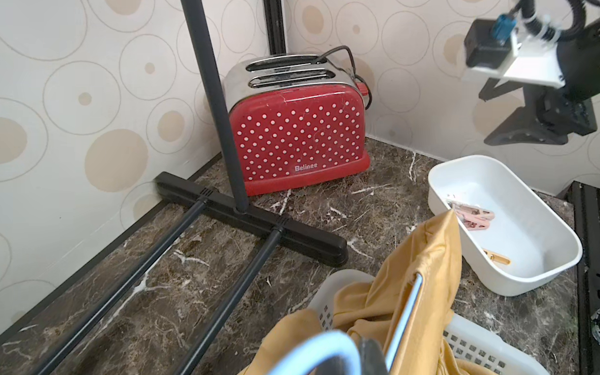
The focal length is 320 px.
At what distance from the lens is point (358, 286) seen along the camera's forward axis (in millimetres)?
375

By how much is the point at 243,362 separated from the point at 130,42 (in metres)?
0.487

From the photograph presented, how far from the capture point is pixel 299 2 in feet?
2.426

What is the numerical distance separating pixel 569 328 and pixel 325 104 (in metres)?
0.491

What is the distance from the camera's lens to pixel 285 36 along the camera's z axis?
0.811 metres

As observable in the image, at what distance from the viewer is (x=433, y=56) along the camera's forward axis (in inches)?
24.81

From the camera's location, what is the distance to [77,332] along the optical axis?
47.8 centimetres

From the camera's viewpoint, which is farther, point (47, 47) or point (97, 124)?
point (97, 124)

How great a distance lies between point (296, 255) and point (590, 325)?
1.470ft

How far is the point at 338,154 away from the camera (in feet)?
2.043

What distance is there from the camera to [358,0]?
656mm

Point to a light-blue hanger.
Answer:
(286, 366)

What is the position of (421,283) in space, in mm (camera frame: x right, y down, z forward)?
(83, 60, 210)

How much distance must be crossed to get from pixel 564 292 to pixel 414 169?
33.2cm

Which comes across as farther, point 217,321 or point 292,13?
point 292,13

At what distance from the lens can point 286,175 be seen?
0.633 meters

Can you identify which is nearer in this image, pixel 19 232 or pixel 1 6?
pixel 1 6

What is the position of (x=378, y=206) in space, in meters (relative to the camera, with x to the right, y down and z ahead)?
(0.155, 0.034, 0.612)
